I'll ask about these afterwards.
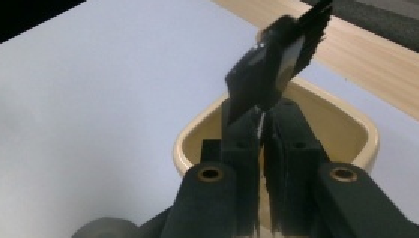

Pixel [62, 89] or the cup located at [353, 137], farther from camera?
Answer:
pixel [62, 89]
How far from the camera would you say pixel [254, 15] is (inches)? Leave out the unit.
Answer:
17.2
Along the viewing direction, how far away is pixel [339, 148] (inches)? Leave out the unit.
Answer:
7.0
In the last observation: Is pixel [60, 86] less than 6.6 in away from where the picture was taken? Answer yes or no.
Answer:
No.
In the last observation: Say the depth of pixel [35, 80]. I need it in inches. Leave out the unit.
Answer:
15.7
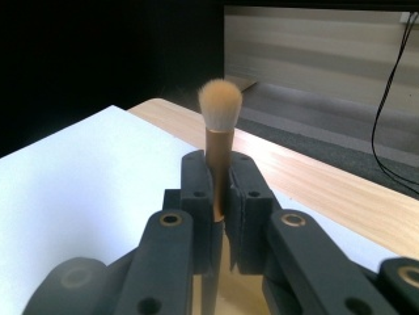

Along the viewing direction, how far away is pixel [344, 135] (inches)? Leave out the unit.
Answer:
59.1
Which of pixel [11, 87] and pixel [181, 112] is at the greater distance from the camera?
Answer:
pixel [11, 87]
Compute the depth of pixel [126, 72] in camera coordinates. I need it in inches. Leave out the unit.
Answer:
41.2
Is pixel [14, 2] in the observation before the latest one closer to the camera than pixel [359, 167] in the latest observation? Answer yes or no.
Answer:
Yes.
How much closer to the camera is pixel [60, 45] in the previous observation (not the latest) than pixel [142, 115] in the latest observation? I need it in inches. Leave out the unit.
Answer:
4.1
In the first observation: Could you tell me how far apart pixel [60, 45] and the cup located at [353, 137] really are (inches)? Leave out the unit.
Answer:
15.8
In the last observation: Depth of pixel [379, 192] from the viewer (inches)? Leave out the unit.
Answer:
13.3
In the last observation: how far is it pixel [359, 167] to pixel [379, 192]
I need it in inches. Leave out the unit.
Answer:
42.5
